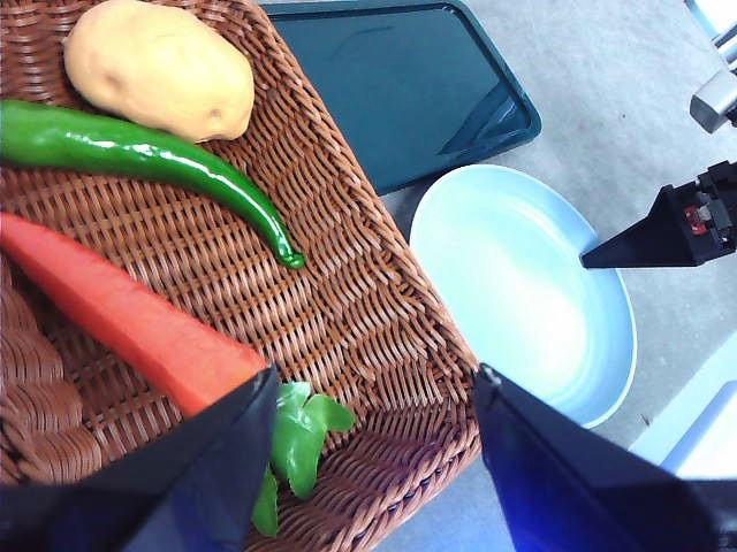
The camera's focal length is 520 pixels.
Seen from the camera, the spot at x=281, y=24 lies at a depth of 39.0 cm.
The range from the camera to the carrot at x=114, y=311 is 22.3 cm.
Looking through the camera, the wicker basket at x=380, y=332 is about 28.5 cm away.
The photo places the slim green vegetable at x=151, y=162 at a depth of 26.2 cm.
The scene depth at the spot at x=537, y=288 is 40.4 cm.
The carrot at x=114, y=311 and the spot at x=318, y=377 are 10.7 cm apart.
From the lens, the spot at x=669, y=449 is about 40.2 cm away.
Of the tan potato at x=160, y=69 and the spot at x=696, y=258, the one with the larger depth is the spot at x=696, y=258.
